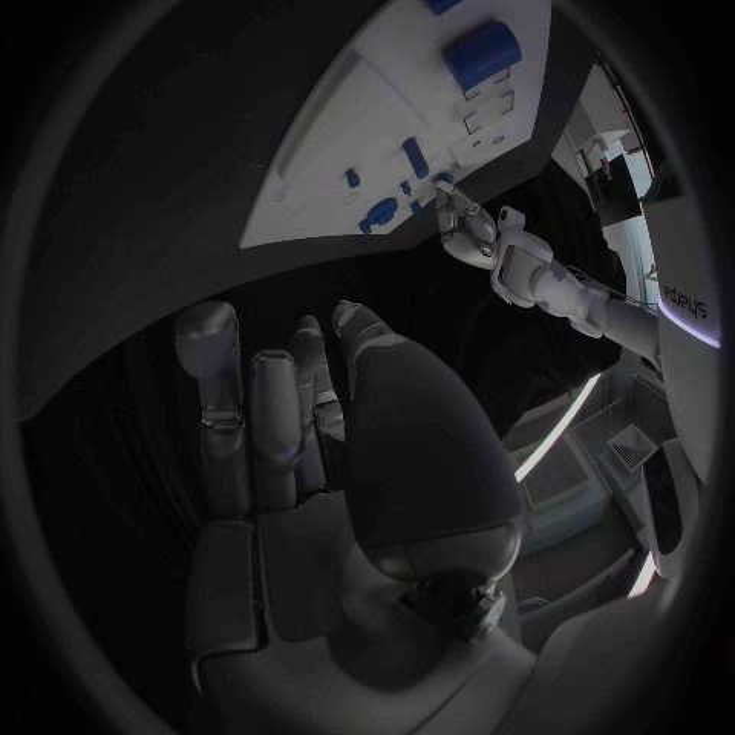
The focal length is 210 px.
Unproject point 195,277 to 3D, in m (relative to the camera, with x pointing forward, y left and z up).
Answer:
(0.212, 0.224, 0.096)

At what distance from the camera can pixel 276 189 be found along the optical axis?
169mm

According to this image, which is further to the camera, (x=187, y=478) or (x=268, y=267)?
(x=187, y=478)

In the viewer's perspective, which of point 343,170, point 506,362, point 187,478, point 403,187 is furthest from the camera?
point 506,362

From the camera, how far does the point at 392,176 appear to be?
9.82 inches

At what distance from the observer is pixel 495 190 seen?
1.589 ft

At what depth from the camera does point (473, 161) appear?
10.46 inches

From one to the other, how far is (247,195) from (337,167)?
9.4 cm

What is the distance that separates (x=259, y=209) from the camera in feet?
0.594

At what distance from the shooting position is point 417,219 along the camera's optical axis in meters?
0.505

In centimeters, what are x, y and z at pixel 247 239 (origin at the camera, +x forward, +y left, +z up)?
(21.7, 14.5, 12.9)

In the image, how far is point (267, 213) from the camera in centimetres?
19.5

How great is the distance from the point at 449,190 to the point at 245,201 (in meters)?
0.310

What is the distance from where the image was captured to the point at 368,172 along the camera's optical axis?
7.85 inches

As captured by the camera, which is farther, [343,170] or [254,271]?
[254,271]

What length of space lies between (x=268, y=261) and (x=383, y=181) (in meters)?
0.211

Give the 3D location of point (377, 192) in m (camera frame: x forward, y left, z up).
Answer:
(0.275, -0.023, 0.218)

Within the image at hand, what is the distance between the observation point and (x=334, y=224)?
0.313 meters

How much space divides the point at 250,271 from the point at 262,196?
0.163 m

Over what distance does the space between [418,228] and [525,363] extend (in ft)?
2.942

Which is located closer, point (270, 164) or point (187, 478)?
point (270, 164)

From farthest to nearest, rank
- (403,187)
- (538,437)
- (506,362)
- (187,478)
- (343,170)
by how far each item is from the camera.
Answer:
1. (538,437)
2. (506,362)
3. (187,478)
4. (403,187)
5. (343,170)

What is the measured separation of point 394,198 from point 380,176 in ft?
0.370
